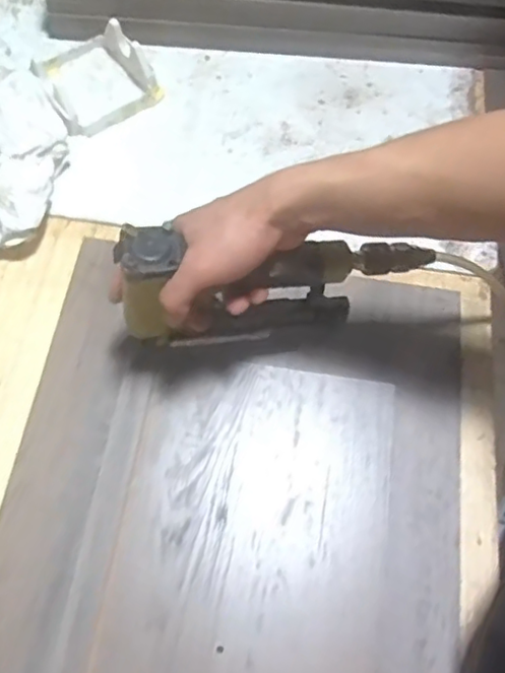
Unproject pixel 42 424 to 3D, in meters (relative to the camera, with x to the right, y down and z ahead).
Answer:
(-0.182, 0.075, 0.576)

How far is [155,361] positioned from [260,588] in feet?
0.650

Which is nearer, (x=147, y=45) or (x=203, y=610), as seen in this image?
(x=203, y=610)

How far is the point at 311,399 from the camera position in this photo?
0.561 meters

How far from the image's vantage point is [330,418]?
558mm

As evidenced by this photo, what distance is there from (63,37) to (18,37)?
0.174 ft

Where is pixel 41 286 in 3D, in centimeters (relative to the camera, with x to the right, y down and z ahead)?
(-20.5, -4.9, 63.6)

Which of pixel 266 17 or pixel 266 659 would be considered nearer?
pixel 266 659

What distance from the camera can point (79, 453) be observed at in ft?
1.842

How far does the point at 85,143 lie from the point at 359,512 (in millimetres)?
459

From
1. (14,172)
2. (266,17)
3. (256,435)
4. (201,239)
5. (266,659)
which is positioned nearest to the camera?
(201,239)

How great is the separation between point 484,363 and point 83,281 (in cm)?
38.2

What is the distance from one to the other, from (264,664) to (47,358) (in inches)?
12.26

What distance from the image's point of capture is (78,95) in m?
0.717

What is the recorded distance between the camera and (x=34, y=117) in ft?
2.144

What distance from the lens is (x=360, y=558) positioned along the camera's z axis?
523mm

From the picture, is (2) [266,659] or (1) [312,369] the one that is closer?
(2) [266,659]

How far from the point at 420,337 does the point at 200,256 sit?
0.263 m

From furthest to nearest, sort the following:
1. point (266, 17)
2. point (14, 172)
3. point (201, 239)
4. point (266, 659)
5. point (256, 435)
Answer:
point (266, 17)
point (14, 172)
point (256, 435)
point (266, 659)
point (201, 239)

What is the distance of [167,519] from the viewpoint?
0.523 m

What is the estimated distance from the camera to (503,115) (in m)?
0.370

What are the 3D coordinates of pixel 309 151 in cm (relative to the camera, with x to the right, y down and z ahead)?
(6.1, -20.1, 70.0)

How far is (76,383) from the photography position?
1.928ft
